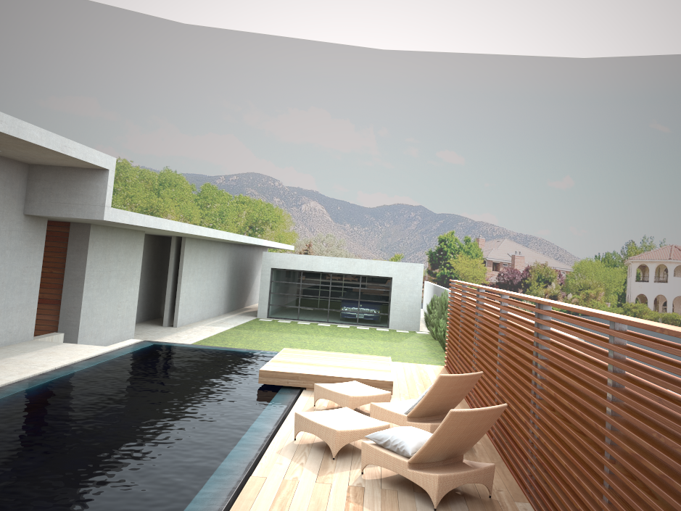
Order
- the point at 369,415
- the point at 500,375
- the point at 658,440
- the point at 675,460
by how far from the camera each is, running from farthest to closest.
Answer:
the point at 369,415
the point at 500,375
the point at 658,440
the point at 675,460

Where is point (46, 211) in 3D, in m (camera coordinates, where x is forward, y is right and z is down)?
(11.61, -5.32, -0.80)

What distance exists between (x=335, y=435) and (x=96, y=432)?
2.49 meters

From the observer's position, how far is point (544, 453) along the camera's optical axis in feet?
17.4

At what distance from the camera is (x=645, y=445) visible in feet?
11.1

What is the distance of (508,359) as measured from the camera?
272 inches

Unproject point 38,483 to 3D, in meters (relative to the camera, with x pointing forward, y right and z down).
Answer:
(5.33, -2.42, 1.82)

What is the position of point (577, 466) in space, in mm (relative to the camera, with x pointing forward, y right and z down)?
(4446, 1601, 1418)

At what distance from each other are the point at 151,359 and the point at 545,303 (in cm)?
788

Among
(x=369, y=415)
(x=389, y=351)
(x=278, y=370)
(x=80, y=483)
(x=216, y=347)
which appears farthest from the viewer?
(x=389, y=351)

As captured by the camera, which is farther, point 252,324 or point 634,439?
point 252,324

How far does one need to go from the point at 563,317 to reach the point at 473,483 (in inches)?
80.2

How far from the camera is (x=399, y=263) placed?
1059 inches

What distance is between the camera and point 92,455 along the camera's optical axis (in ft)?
20.0

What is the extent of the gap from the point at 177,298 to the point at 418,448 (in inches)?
658

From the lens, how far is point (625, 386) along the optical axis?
3.67 m

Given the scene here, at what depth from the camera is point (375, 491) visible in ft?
18.7

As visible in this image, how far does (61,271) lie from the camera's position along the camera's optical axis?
577 inches

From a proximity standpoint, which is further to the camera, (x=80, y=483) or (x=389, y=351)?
(x=389, y=351)

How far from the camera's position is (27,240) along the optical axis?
11.9 metres

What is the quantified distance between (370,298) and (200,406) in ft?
62.5

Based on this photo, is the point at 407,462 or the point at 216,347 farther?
the point at 216,347

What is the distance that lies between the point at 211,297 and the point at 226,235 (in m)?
5.35
